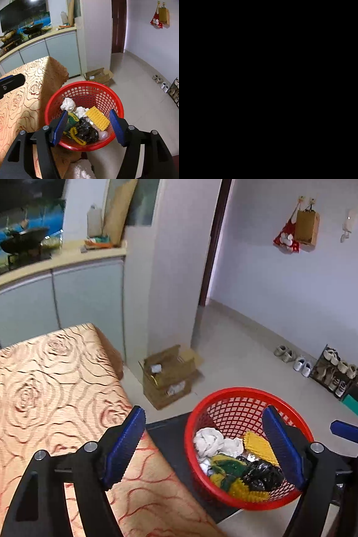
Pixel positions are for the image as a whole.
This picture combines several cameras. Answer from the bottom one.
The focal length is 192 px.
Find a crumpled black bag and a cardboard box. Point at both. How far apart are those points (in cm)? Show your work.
Crumpled black bag: pixel (261, 475), depth ≈ 23.7 cm
Cardboard box: pixel (168, 375), depth ≈ 95.5 cm
Offset in the image plane ≈ 27.5 cm
Depth offset = 95.5 - 23.7 = 71.8 cm
Total distance = √(offset in the image plane² + depth offset²) = √(27.5² + 71.8²) = 76.9 cm
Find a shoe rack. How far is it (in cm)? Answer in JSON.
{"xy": [333, 372], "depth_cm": 135.3}
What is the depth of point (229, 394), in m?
0.313
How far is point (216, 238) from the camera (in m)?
1.837
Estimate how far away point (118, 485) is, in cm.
15.8
